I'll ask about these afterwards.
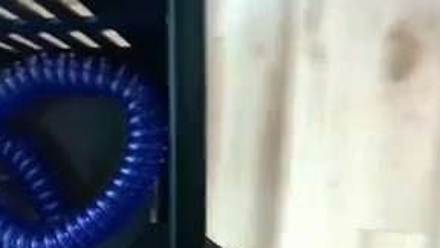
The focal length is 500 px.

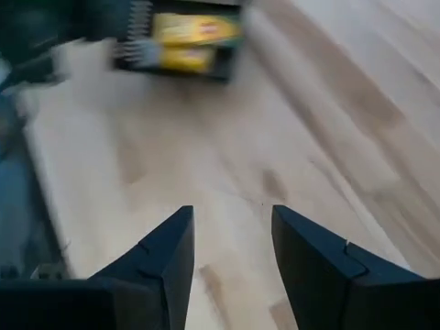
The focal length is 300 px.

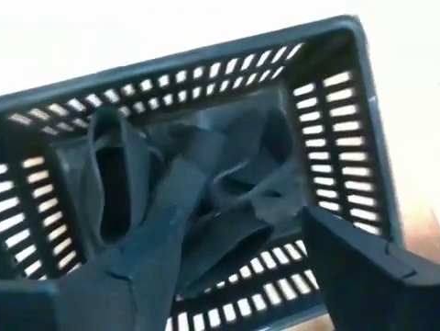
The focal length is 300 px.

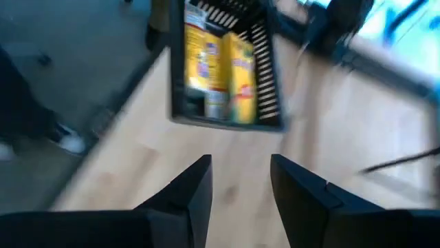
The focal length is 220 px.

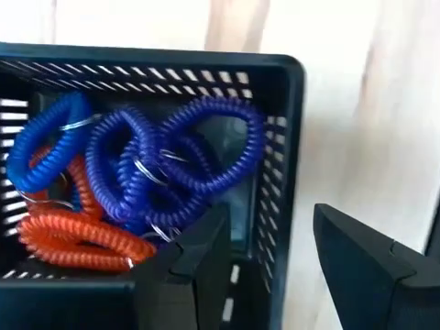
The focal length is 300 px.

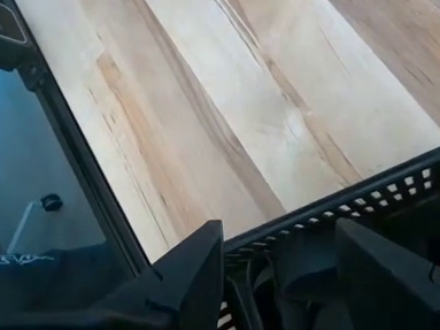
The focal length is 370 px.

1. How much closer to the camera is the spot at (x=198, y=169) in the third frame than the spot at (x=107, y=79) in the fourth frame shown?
1191 mm
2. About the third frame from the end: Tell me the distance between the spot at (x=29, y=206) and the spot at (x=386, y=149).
1406 mm
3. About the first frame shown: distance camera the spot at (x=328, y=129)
326 mm
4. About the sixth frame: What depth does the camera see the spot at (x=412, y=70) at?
181 mm
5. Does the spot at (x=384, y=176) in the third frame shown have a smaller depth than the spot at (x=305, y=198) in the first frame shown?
Yes
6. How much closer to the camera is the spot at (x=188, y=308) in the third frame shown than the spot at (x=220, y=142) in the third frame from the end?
308 mm
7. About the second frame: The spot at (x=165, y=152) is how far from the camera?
361 mm
